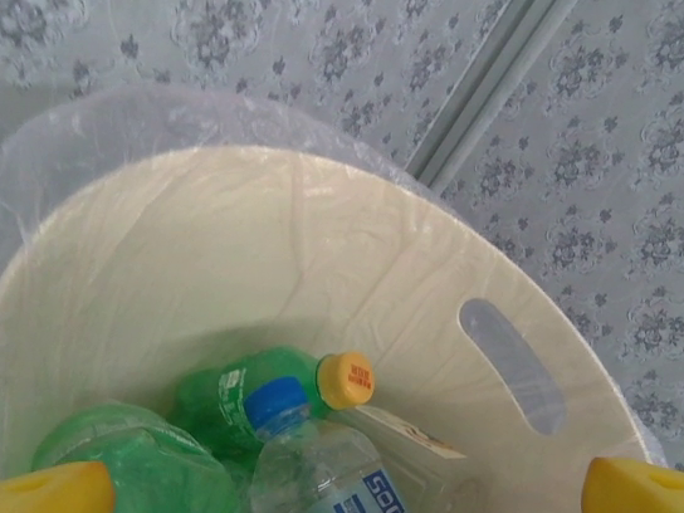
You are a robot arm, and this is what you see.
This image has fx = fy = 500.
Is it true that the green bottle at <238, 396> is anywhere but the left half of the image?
no
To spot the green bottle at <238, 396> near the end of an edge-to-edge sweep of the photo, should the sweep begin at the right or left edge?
right
